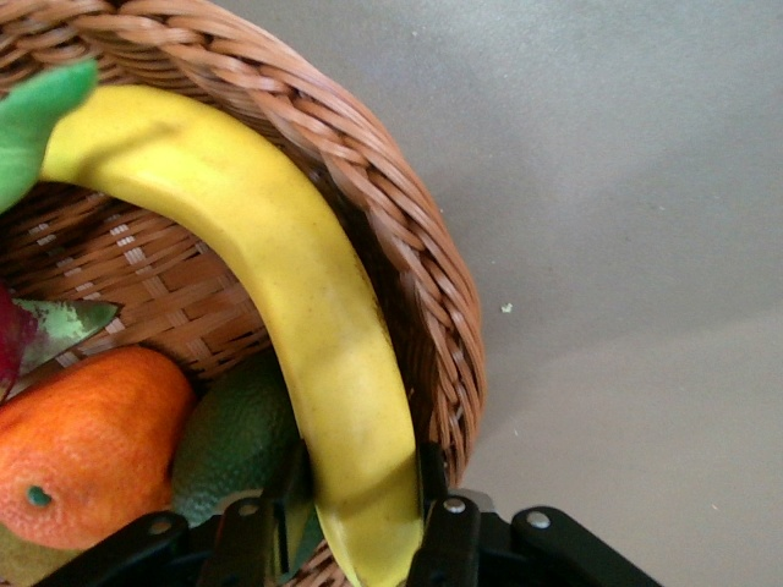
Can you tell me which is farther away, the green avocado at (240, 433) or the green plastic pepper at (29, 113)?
Between the green avocado at (240, 433) and the green plastic pepper at (29, 113), the greater distance from the camera belongs to the green avocado.
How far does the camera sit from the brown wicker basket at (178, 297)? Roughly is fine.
The brown wicker basket at (178, 297) lies at roughly 189 mm from the camera.
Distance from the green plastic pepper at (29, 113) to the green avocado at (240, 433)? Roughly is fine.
Taking depth into account, the green avocado at (240, 433) and the green plastic pepper at (29, 113) are 106 mm apart.
